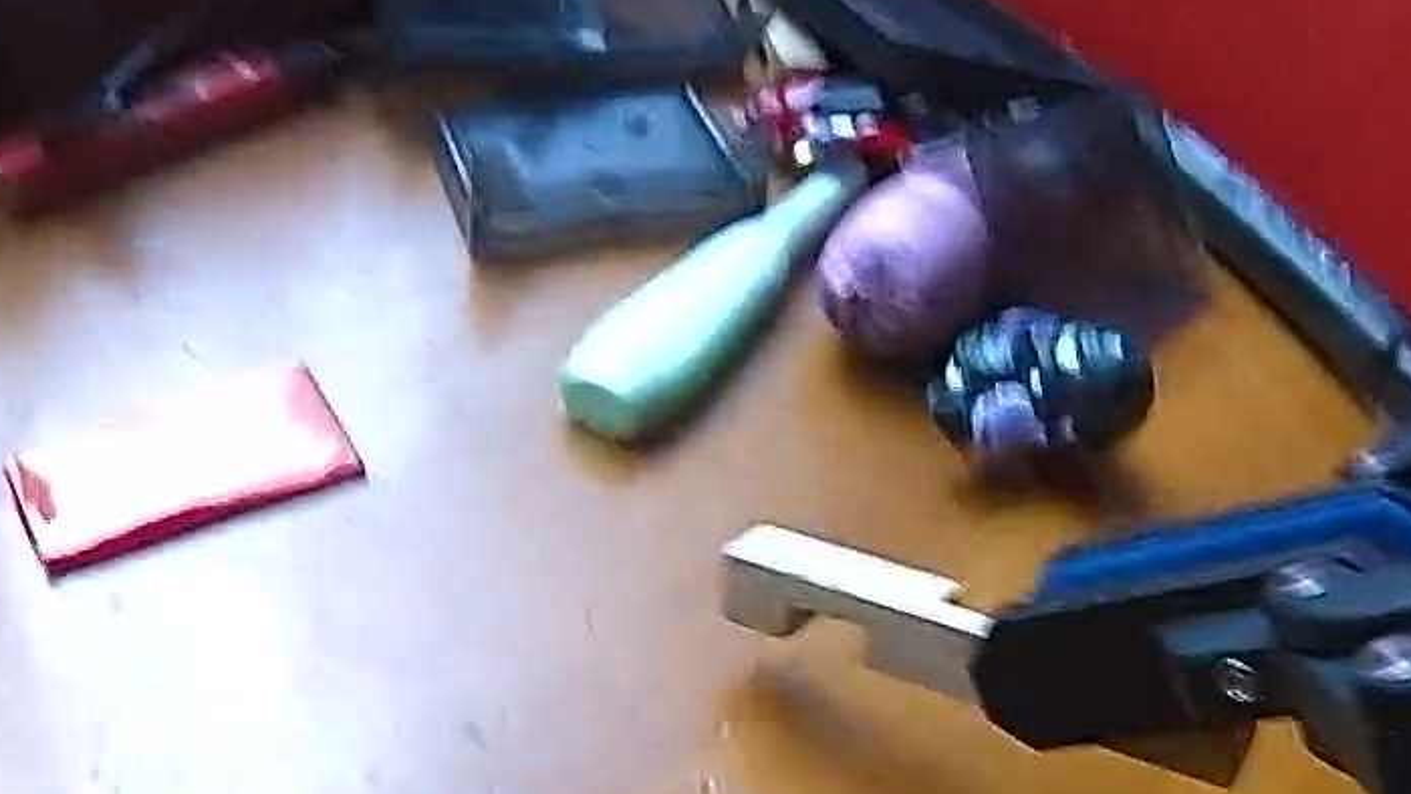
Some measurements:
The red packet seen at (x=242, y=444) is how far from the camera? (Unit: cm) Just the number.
24.8
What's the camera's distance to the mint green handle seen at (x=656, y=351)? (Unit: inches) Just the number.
10.1
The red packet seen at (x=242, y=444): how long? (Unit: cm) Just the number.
5.6
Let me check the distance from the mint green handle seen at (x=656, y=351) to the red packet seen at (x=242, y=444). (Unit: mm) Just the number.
72
